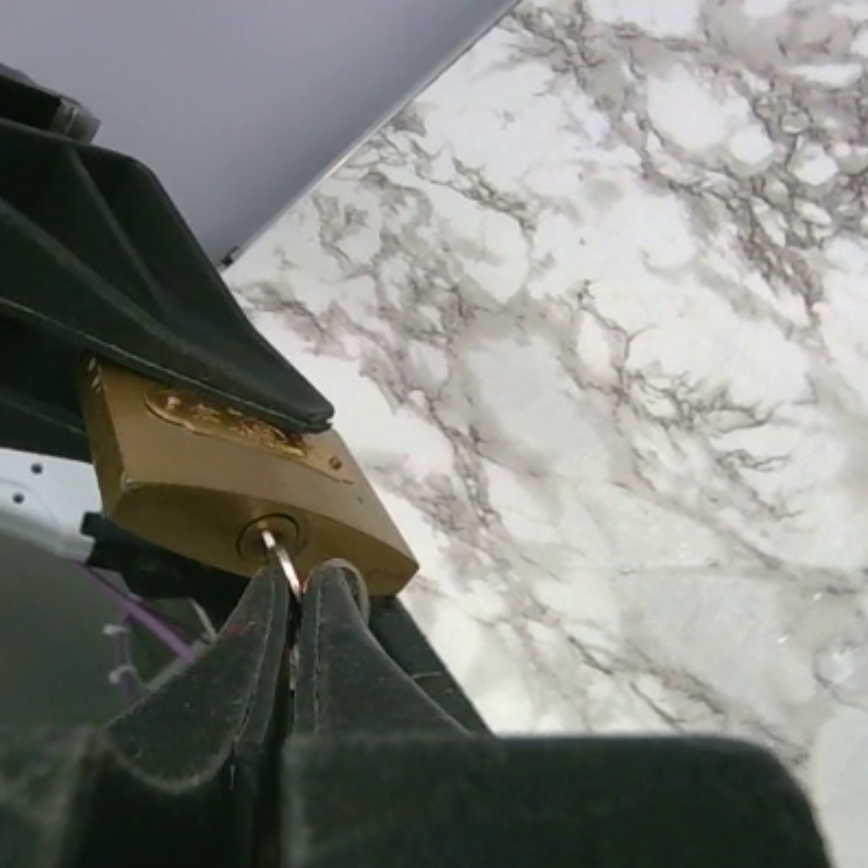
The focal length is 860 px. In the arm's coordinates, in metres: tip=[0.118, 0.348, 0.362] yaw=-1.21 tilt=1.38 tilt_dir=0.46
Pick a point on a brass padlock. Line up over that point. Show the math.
Brass padlock: at (195, 476)
Spot straight below the gripper: (656, 801)
Gap right in the image ≈ -0.010 m
Gap up in the image ≈ 0.016 m
Image right, in the arm's axes = (cos(yaw), sin(yaw)) = (cos(-1.21), sin(-1.21)) = (0.353, -0.936)
Image up, in the arm's axes = (-sin(yaw), cos(yaw)) = (0.936, 0.353)
Move = gap right · image right + gap up · image up = -0.010 · (0.353, -0.936) + 0.016 · (0.936, 0.353) = (0.011, 0.015) m
Target = tip + move = (0.118, 0.348) + (0.011, 0.015) = (0.129, 0.363) m
Distance to move = √(0.011² + 0.015²) = 0.019 m
Lined up before moving (within 0.02 m)? 0.019 < 0.02, so yes
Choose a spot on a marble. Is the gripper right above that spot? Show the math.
Marble: at (661, 308)
Spot straight below the gripper: (656, 801)
Gap right in the image ≈ 0.053 m
Gap up in the image ≈ 0.279 m
Image right, in the arm's axes = (cos(yaw), sin(yaw)) = (cos(-1.21), sin(-1.21)) = (0.353, -0.936)
Image up, in the arm's axes = (-sin(yaw), cos(yaw)) = (0.936, 0.353)
Move = gap right · image right + gap up · image up = 0.053 · (0.353, -0.936) + 0.279 · (0.936, 0.353) = (0.280, 0.049) m
Target = tip + move = (0.118, 0.348) + (0.280, 0.049) = (0.398, 0.397) m
Distance to move = √(0.280² + 0.049²) = 0.284 m
Lined up (within 0.02 m)? 0.284 ≥ 0.02, so no
